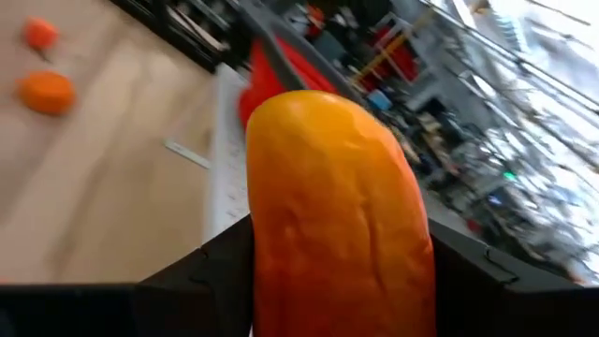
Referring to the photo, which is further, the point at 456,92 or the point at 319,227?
the point at 456,92

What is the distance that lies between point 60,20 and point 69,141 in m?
0.21

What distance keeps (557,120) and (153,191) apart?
5026mm

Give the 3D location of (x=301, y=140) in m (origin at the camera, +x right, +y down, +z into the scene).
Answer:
(0.000, -0.007, 0.072)

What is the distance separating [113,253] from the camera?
0.861 feet

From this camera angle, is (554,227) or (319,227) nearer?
(319,227)

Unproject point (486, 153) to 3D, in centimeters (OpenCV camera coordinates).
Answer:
(281.6, -25.3, 457.2)

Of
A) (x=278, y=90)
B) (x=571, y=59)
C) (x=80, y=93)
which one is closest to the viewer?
(x=278, y=90)

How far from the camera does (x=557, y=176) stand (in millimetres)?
3954

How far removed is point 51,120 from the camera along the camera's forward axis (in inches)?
11.57

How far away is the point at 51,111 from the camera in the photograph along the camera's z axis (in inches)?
11.53

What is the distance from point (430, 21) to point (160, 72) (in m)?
5.29

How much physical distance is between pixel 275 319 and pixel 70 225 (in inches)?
10.23

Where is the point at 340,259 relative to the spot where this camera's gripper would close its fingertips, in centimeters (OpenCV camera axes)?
(-0.2, 0.2, -4.0)

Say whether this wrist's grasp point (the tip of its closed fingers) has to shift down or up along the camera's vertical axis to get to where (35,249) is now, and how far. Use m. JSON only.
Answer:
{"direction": "down", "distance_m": 0.040}

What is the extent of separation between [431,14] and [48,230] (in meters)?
5.59

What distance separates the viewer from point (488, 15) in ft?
13.99

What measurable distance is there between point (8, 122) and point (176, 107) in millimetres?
214

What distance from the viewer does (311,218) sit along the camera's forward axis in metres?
0.07

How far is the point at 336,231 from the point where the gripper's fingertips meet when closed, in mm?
40

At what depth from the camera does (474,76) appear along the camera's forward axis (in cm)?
452.5

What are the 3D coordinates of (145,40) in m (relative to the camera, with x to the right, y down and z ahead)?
(-0.265, -0.220, 0.508)

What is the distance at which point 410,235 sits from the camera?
0.07 metres

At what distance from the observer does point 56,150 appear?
0.28 meters

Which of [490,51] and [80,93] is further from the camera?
[490,51]

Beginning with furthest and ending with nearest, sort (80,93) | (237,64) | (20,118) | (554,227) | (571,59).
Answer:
(554,227) > (571,59) > (237,64) > (80,93) > (20,118)

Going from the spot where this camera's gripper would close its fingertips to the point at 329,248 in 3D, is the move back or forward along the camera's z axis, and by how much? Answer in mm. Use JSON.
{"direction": "back", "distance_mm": 40}
